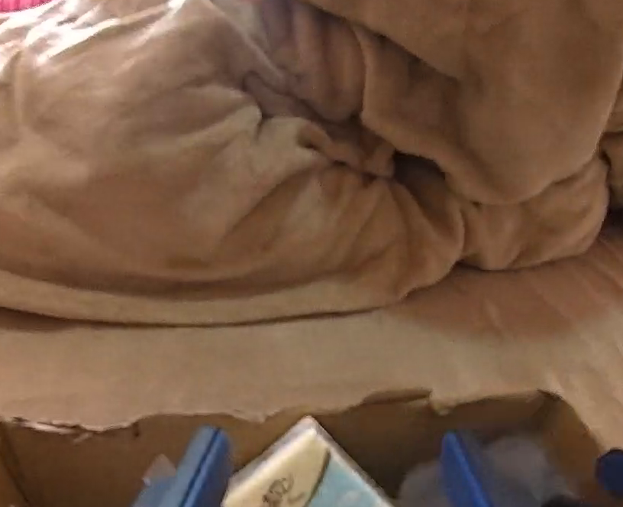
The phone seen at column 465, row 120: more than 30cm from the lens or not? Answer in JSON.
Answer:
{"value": null}
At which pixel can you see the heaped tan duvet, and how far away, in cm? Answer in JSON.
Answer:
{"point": [259, 96], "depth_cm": 32}
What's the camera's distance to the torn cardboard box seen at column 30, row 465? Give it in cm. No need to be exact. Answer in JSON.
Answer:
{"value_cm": 15}
